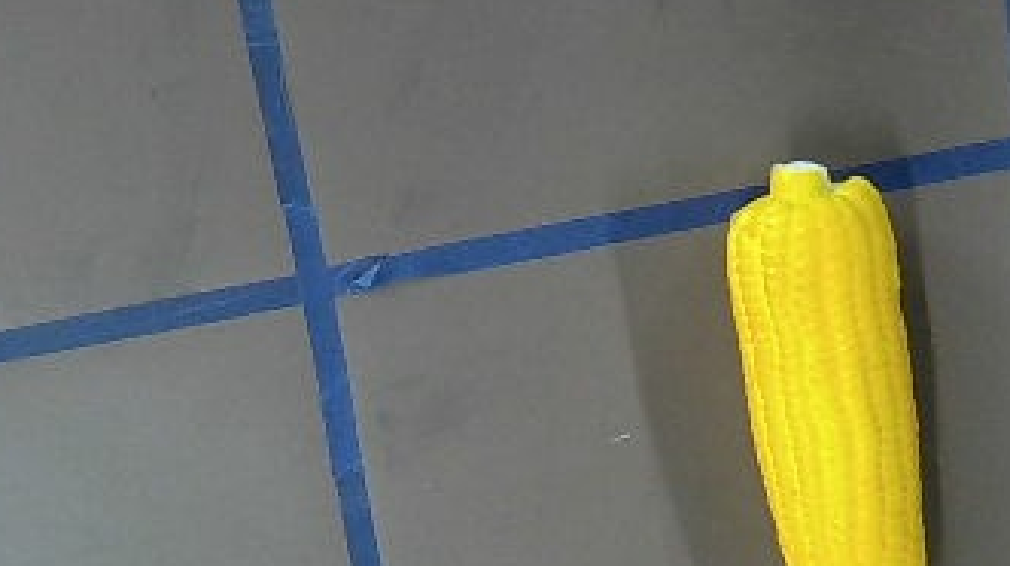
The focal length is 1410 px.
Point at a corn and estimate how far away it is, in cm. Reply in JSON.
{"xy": [810, 251], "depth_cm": 41.9}
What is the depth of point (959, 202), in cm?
46.3
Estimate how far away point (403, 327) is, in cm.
46.3
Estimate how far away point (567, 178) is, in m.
0.455
